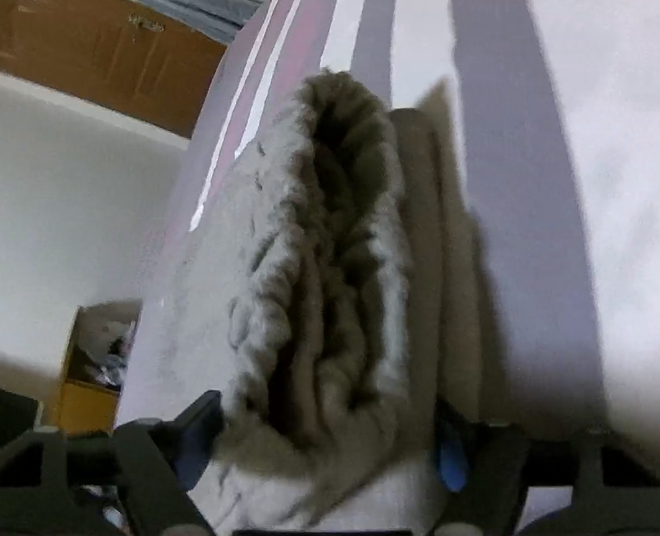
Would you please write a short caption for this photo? A gripper reaches toward a soft, folded grey-beige cloth in a room.
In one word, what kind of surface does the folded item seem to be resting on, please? Bed
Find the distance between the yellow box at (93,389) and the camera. 1.495 m
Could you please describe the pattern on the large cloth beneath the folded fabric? It has broad stripes in muted purple, white and pinkish tones.
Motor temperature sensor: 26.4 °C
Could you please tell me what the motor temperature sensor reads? 26.4 °C
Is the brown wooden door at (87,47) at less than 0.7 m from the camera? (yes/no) No
